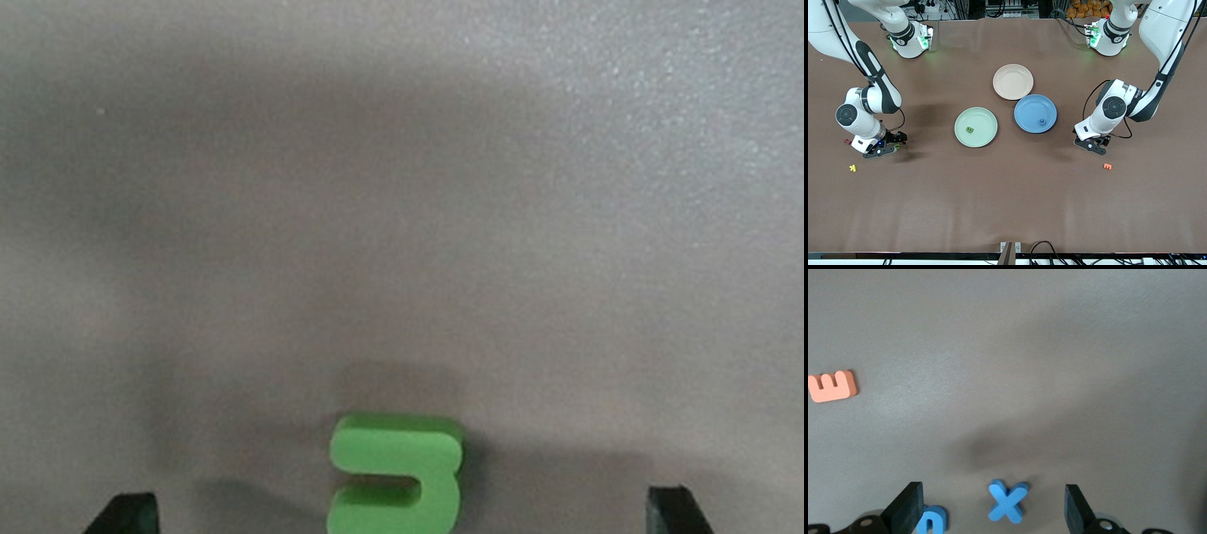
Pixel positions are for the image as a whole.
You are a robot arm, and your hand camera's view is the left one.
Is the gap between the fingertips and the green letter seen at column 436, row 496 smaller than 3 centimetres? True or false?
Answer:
true
